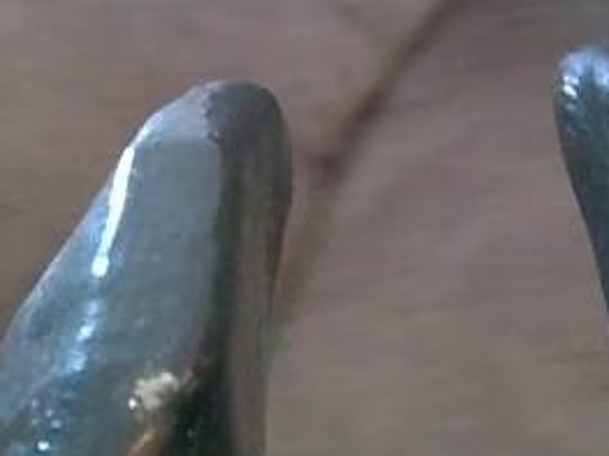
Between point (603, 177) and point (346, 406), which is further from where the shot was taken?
point (346, 406)

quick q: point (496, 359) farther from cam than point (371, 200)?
No.

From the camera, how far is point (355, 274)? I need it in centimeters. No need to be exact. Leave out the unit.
34

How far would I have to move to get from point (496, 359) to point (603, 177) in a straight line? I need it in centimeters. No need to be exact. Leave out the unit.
23

